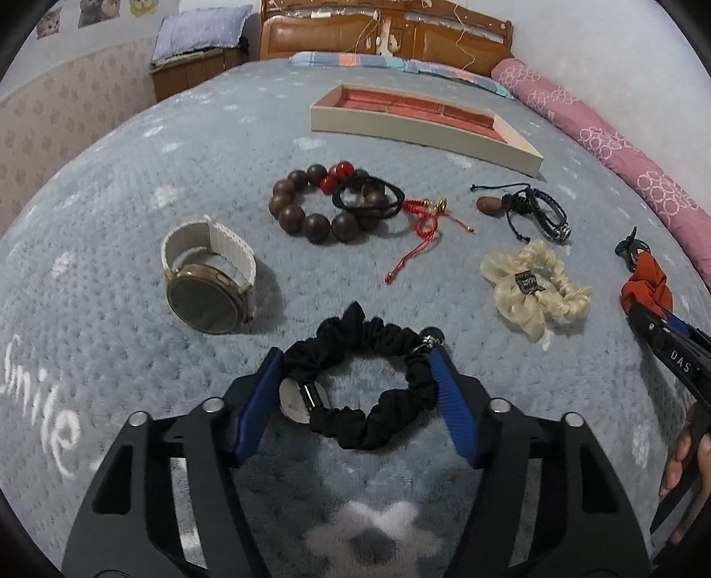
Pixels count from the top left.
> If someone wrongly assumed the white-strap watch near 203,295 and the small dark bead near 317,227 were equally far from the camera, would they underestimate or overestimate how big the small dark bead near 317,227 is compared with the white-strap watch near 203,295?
underestimate
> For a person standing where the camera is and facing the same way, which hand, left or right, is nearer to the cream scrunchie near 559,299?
right
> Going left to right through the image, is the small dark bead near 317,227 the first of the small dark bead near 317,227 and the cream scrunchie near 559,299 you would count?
yes
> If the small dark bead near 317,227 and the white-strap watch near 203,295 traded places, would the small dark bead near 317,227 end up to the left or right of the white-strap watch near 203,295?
left
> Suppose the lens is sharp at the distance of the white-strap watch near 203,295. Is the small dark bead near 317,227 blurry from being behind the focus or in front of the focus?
behind the focus
